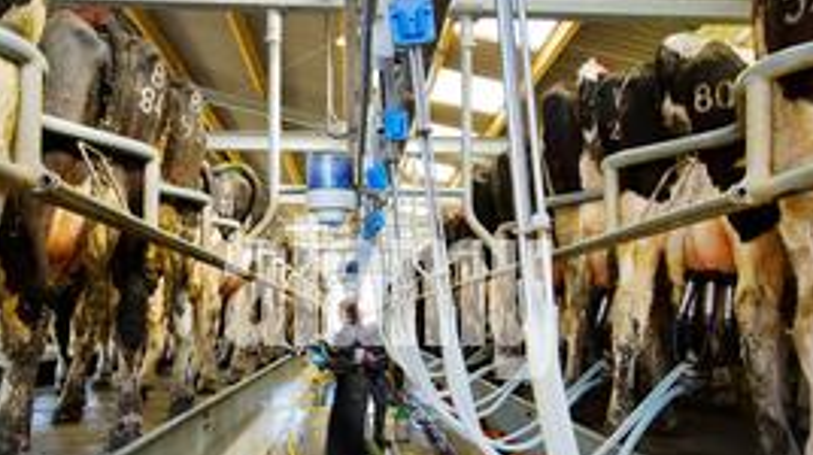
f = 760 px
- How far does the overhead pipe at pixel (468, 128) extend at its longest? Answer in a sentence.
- That's around 1.49 m.
